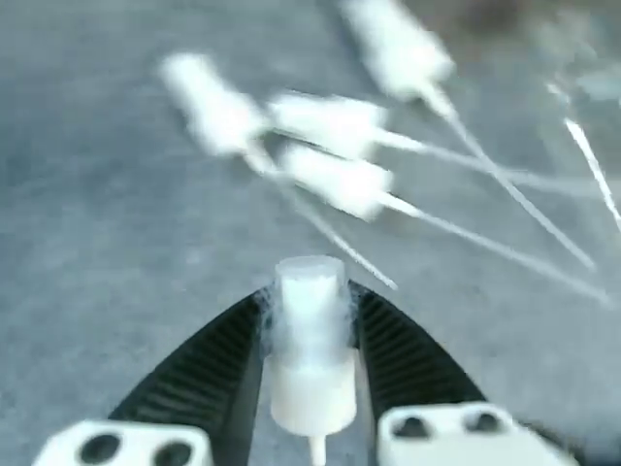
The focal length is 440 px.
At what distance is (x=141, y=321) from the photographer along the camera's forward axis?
0.220 meters

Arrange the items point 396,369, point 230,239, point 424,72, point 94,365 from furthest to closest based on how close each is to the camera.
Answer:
point 94,365 → point 230,239 → point 424,72 → point 396,369

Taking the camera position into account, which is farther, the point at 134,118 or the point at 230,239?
the point at 230,239

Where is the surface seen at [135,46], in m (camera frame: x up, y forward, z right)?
(0.072, 0.169, -0.067)

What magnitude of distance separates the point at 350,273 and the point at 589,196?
0.352 feet

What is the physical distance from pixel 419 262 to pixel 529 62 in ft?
0.301

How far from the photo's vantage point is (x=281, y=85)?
0.569 feet

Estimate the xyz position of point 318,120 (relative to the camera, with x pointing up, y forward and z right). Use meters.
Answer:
(0.042, 0.163, 0.003)

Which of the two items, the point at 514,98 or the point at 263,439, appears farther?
the point at 263,439

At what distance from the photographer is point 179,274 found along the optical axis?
208 millimetres

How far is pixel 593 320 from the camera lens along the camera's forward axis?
0.697ft

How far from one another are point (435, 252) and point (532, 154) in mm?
57

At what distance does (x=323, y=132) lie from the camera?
6.44 inches

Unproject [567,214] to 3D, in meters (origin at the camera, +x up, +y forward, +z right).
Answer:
(0.008, 0.191, 0.112)

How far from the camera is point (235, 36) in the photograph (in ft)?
0.547

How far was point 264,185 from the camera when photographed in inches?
7.47

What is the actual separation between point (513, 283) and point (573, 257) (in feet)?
0.092

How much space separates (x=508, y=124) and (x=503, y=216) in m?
0.039

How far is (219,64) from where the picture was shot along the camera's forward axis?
171mm

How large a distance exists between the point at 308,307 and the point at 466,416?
0.173ft

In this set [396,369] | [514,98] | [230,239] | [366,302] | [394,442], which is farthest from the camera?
[230,239]

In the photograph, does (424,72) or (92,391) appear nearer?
(424,72)

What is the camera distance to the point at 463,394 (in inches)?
3.37
